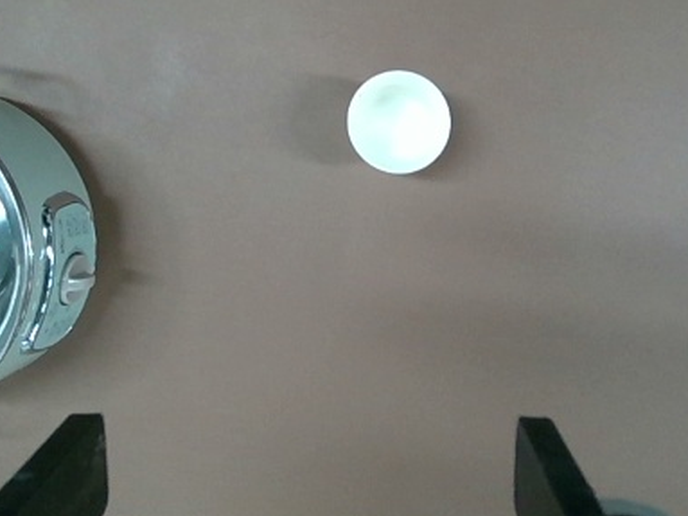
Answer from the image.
Q1. Quick one: fingertip distance to the cup at pixel (397, 112)? Tell me briefly.
A1. approx 38.6 centimeters

